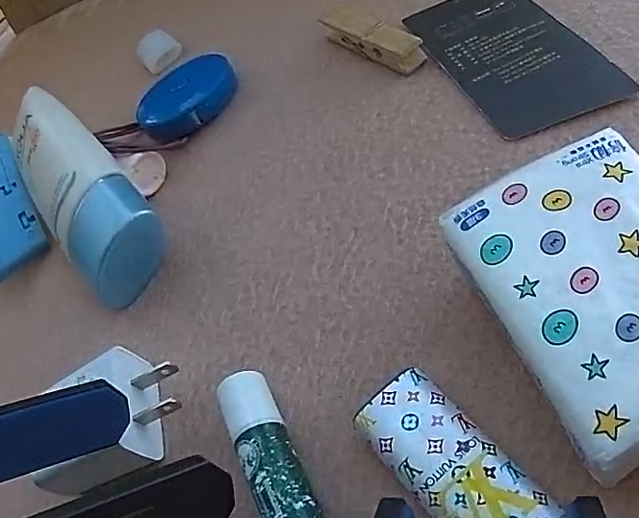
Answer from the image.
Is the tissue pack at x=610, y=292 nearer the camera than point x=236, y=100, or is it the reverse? The tissue pack at x=610, y=292, by the look of it.
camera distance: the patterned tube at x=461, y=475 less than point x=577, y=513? nope
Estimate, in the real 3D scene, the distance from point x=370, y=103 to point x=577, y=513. Roughly 17 cm in a straight line.
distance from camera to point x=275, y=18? Estimated at 30 cm.
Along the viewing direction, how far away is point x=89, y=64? Depth: 39 cm.
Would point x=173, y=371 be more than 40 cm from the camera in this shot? nope
